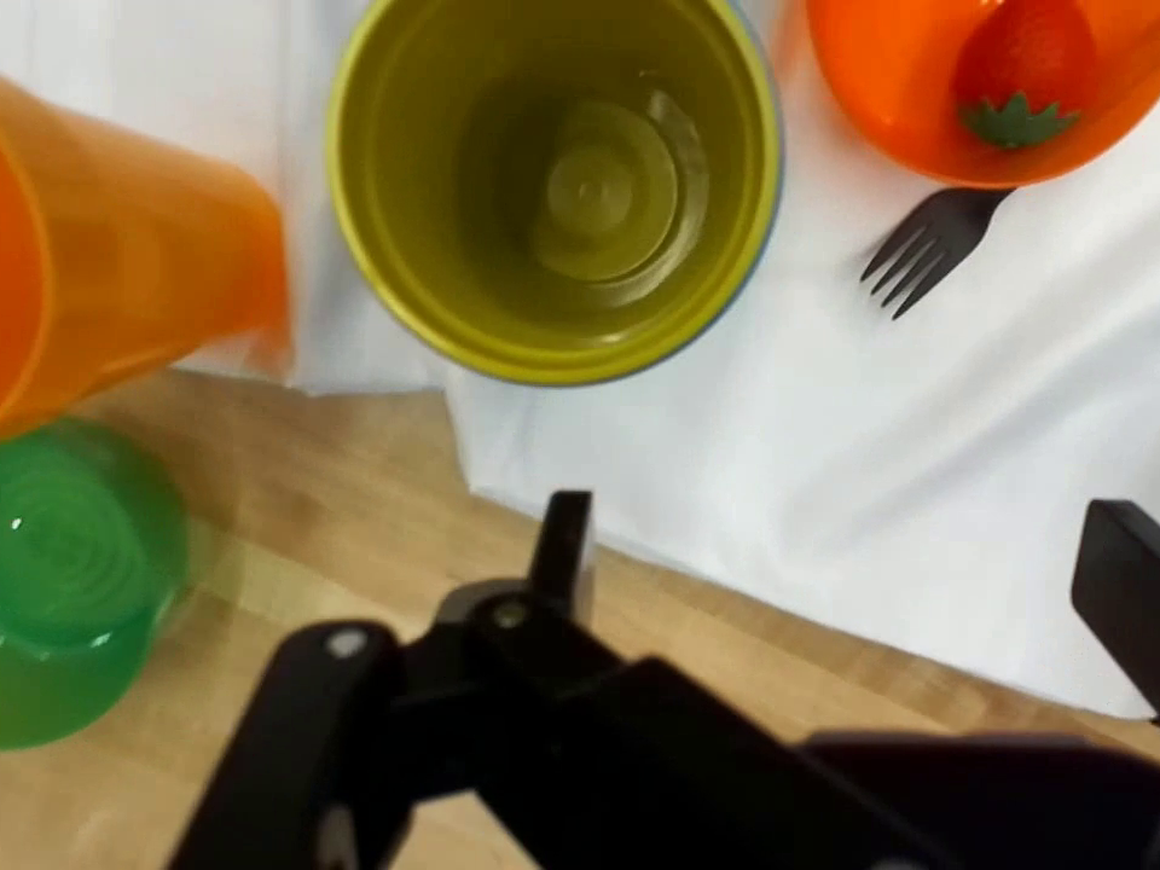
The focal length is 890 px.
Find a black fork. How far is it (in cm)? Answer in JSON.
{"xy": [932, 247], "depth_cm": 32.1}
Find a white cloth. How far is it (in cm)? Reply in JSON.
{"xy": [871, 448], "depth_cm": 33.6}
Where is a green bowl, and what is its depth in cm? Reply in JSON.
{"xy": [27, 604], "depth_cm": 33.6}
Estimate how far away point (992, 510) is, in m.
0.342
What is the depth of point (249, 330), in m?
0.301
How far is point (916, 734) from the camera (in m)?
0.362
